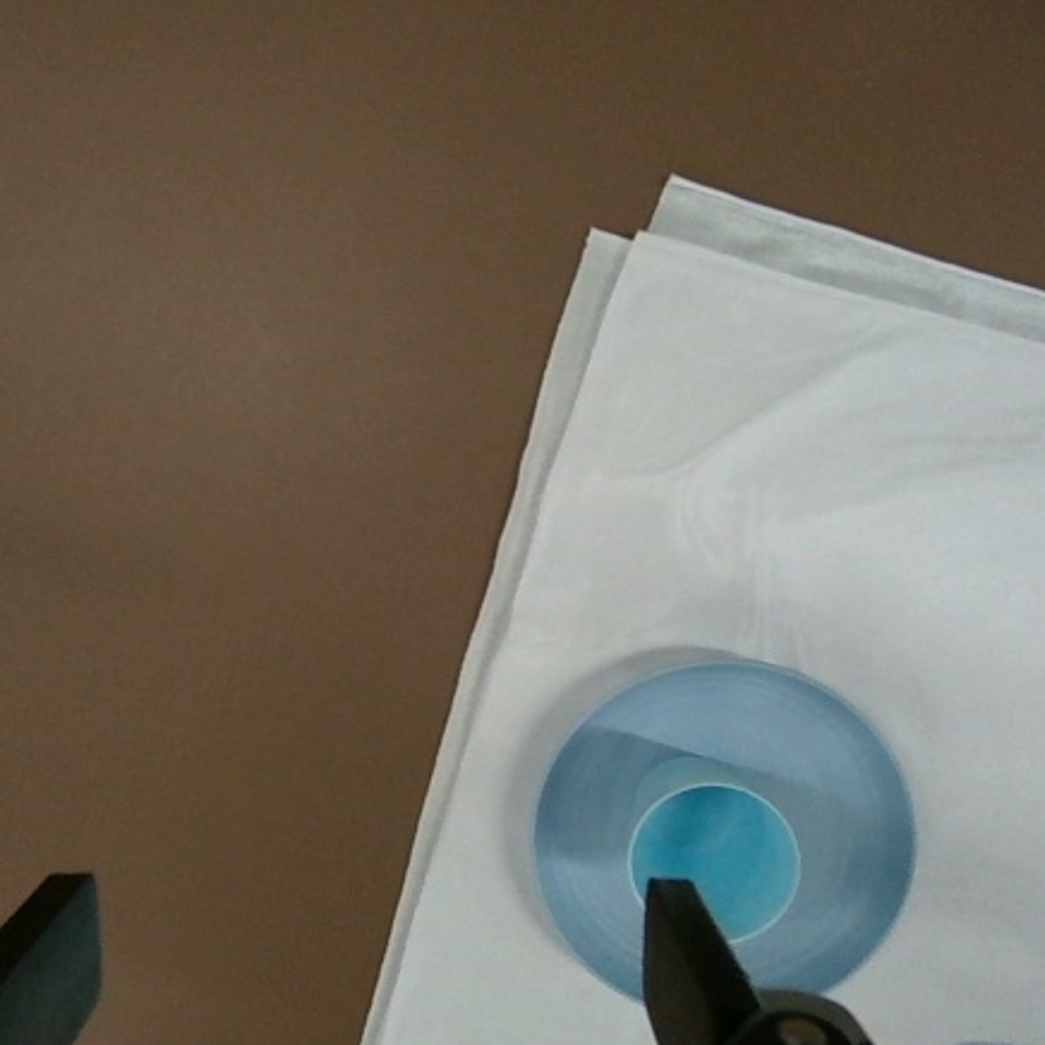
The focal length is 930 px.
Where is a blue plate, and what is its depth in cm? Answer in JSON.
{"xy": [854, 775], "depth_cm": 49.0}
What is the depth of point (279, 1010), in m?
0.546
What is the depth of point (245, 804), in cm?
53.5
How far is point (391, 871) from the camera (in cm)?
53.0
